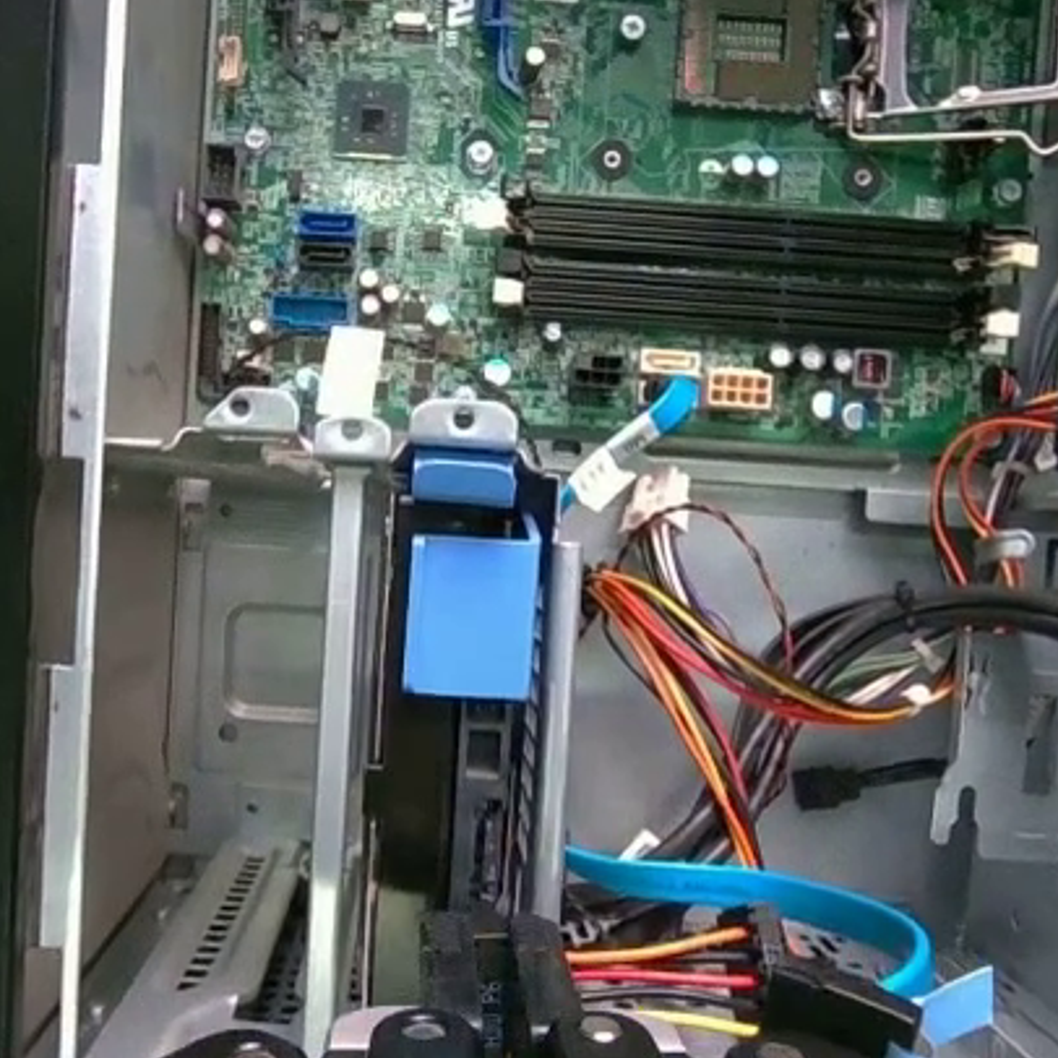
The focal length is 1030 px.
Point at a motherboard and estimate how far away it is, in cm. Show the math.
Location: (548, 155)
Edge pixels: (204, 175), (1025, 189)
Size in the image = √((1025 − 204)² + (189 − 175)²) = 821 px
Actual size ≈ 24.4 cm
Depth = focal length × actual size / size in the image = 1030 × 24.4 / 821 = 30.6 cm
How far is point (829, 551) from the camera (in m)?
0.323
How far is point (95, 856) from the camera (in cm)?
23.6
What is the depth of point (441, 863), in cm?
17.5
